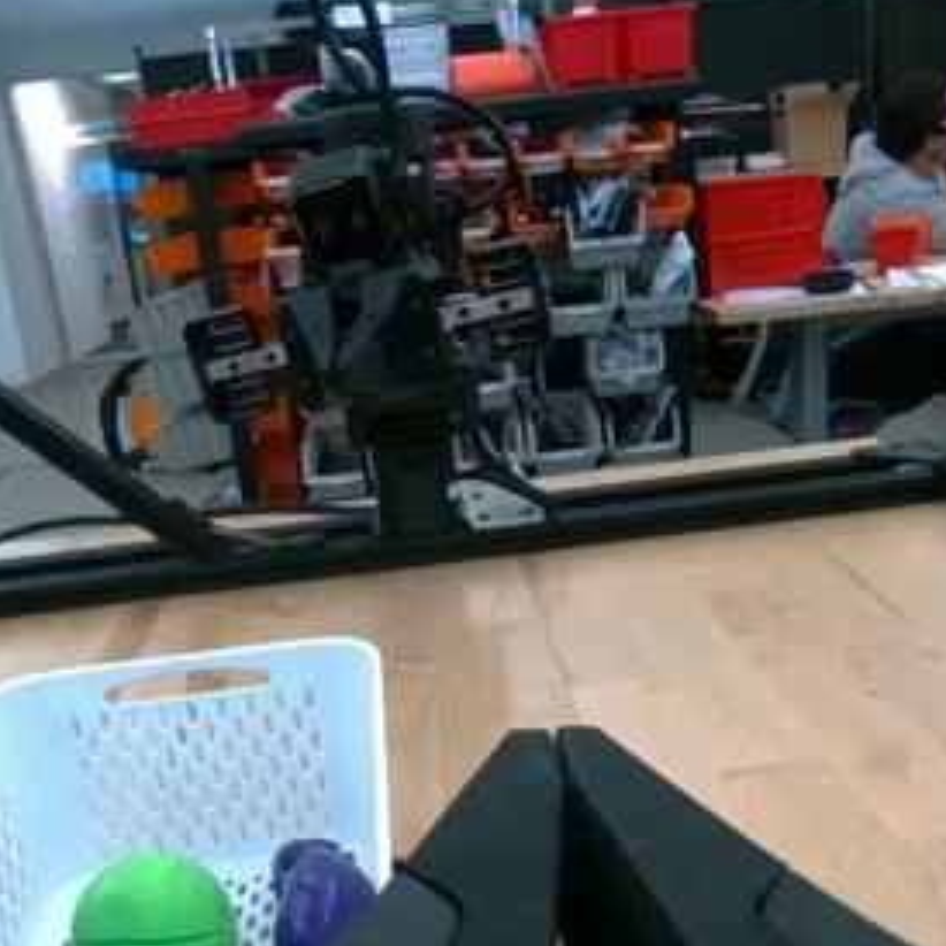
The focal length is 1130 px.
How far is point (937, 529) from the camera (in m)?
0.668
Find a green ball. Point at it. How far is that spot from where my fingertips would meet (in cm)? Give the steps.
Where the fingertips would meet: pixel (552, 770), depth ≈ 10.9 cm
Green ball: pixel (153, 916), depth ≈ 32.7 cm
Ahead = object depth - fingertip depth = 32.7 - 10.9 = 21.8 cm
Right of the fingertips ≈ -9.5 cm
Down from the fingertips ≈ 8.0 cm
Distance = sqrt(ahead^2 + right^2 + down^2) = sqrt(21.8^2 + (-9.5)^2 + 8.0^2) = 25.1 cm
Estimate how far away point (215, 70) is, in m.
3.183
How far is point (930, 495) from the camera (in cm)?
71.6
